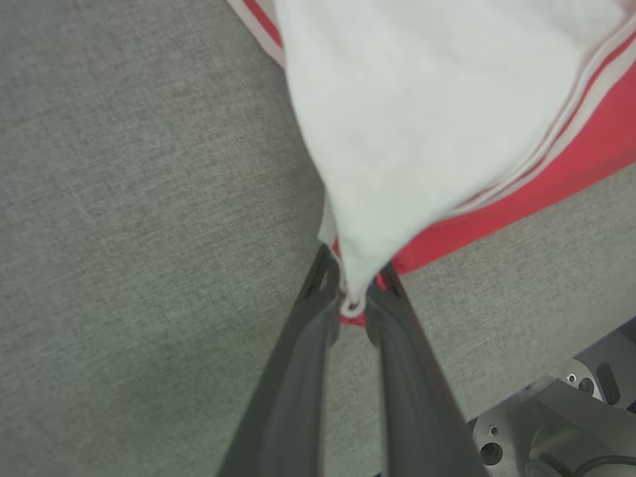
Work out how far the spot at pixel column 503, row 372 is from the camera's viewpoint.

Approx. 14.4 cm

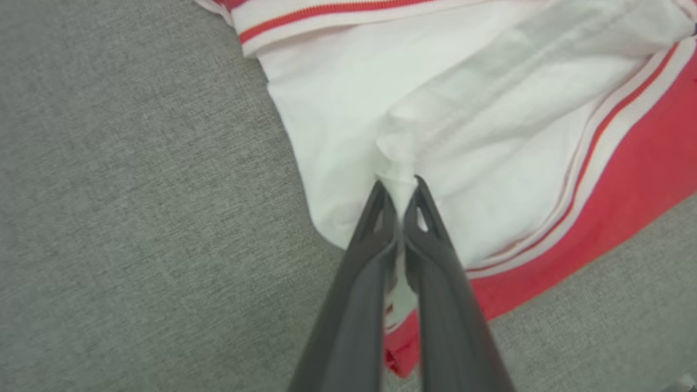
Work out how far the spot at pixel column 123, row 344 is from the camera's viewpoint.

Approx. 14.0 cm

